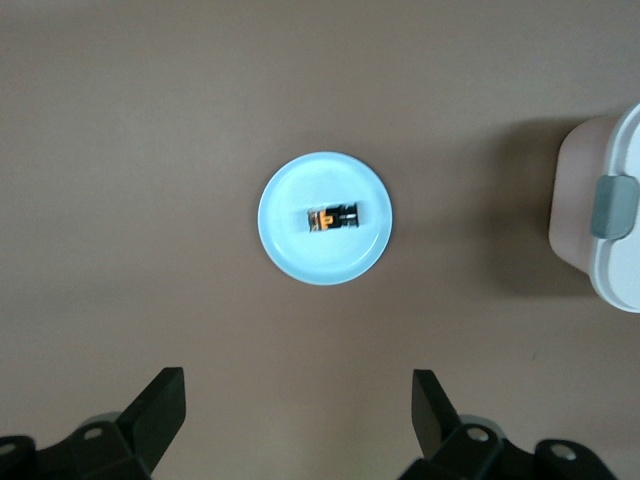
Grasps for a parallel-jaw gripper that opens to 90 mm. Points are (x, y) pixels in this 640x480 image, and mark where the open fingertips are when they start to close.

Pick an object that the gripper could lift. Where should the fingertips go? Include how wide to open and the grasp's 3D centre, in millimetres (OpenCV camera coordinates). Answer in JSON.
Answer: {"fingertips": [[330, 197], [334, 232]], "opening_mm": 50, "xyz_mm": [14, -40, 541]}

